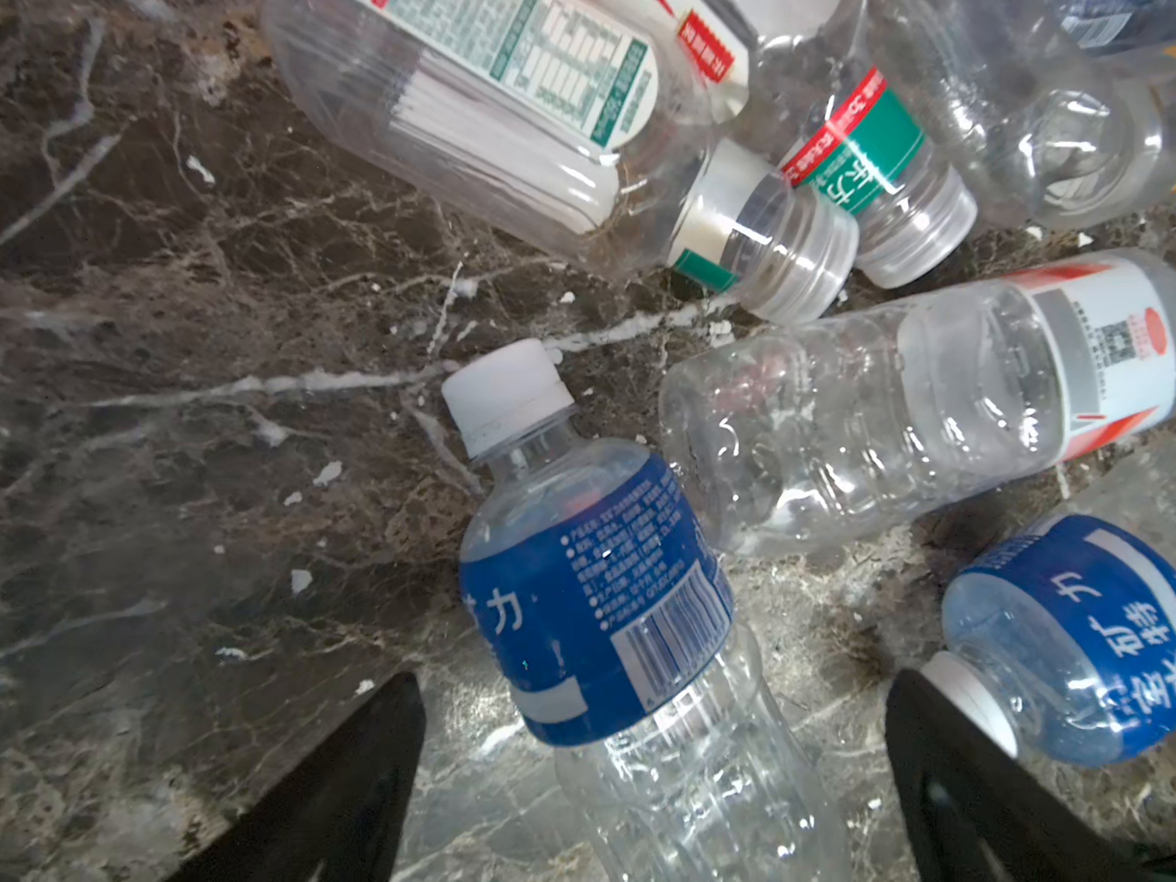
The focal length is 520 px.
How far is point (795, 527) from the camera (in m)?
0.135
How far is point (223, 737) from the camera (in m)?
0.153
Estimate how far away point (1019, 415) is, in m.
0.150
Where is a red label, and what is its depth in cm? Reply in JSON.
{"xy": [708, 52], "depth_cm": 15.0}
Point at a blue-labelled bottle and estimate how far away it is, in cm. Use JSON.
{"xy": [594, 582], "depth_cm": 11.7}
